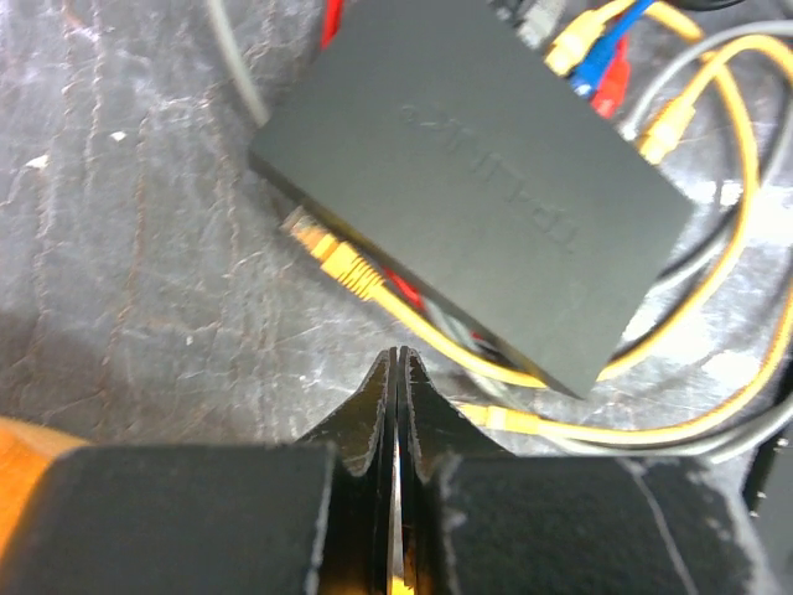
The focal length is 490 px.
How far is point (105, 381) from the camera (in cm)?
18.7
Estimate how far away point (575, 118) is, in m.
0.19
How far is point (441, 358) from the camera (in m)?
0.22
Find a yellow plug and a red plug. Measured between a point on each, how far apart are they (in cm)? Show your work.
Yellow plug: at (662, 136), depth ≈ 20.8 cm
Red plug: at (610, 96), depth ≈ 20.6 cm
Offset in the image plane ≈ 2.9 cm
Depth offset = 20.8 - 20.6 = 0.2 cm
Distance = √(offset in the image plane² + depth offset²) = √(2.9² + 0.2²) = 2.9 cm
